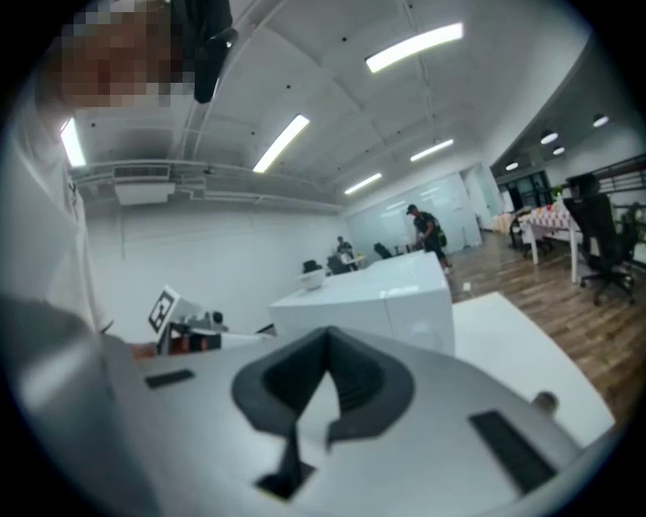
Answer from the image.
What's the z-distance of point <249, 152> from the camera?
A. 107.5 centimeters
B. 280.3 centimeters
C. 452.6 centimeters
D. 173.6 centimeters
B
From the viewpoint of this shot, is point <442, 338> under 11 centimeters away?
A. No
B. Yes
A
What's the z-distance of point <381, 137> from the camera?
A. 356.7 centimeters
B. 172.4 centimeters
A
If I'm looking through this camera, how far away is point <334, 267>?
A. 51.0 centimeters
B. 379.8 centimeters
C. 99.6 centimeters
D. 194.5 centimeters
B
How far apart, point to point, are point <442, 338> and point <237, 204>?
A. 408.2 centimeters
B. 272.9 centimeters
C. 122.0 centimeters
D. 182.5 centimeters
A
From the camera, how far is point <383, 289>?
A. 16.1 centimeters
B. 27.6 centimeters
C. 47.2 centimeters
B
